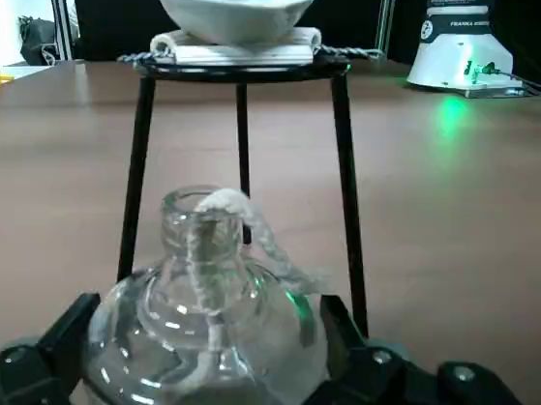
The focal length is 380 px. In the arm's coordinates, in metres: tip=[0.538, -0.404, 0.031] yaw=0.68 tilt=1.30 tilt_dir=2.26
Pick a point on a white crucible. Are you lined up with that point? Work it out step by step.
White crucible: pixel (231, 4)
Spot straight below the gripper: (213, 299)
Offset right in the picture ≈ 0.011 m
Offset up in the picture ≈ 0.007 m
Picture right, in the arm's axes = (cos(yaw), sin(yaw)) = (cos(0.68), sin(0.68)) = (0.778, 0.629)
Picture up, in the arm's axes = (-sin(yaw), cos(yaw)) = (-0.629, 0.778)
Move = offset right * picture right + offset up * picture up = 0.011 * (0.778, 0.629) + 0.007 * (-0.629, 0.778) = (0.004, 0.012) m
Target = tip + move = (0.538, -0.404) + (0.004, 0.012) = (0.542, -0.392) m
Length of the move = sqrt(0.004^2 + 0.012^2) = 0.013 m
Lined up (within 0.02 m)? 0.013 < 0.02, so yes
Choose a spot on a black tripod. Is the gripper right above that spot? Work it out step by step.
Black tripod: pixel (136, 174)
Spot straight below the gripper: (213, 299)
Offset right in the picture ≈ -0.027 m
Offset up in the picture ≈ 0.009 m
Picture right, in the arm's axes = (cos(yaw), sin(yaw)) = (cos(0.68), sin(0.68)) = (0.778, 0.629)
Picture up, in the arm's axes = (-sin(yaw), cos(yaw)) = (-0.629, 0.778)
Move = offset right * picture right + offset up * picture up = -0.027 * (0.778, 0.629) + 0.009 * (-0.629, 0.778) = (-0.027, -0.010) m
Target = tip + move = (0.538, -0.404) + (-0.027, -0.010) = (0.511, -0.414) m
Length of the move = sqrt((-0.027)^2 + (-0.010)^2) = 0.029 m
Lined up (within 0.02 m)? 0.029 >= 0.02, so no
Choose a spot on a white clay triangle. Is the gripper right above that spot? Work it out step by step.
White clay triangle: pixel (236, 49)
Spot straight below the gripper: (213, 299)
Offset right in the picture ≈ 0.011 m
Offset up in the picture ≈ 0.010 m
Picture right, in the arm's axes = (cos(yaw), sin(yaw)) = (cos(0.68), sin(0.68)) = (0.778, 0.629)
Picture up, in the arm's axes = (-sin(yaw), cos(yaw)) = (-0.629, 0.778)
Move = offset right * picture right + offset up * picture up = 0.011 * (0.778, 0.629) + 0.010 * (-0.629, 0.778) = (0.002, 0.015) m
Target = tip + move = (0.538, -0.404) + (0.002, 0.015) = (0.540, -0.389) m
Length of the move = sqrt(0.002^2 + 0.015^2) = 0.015 m
Lined up (within 0.02 m)? 0.015 < 0.02, so yes
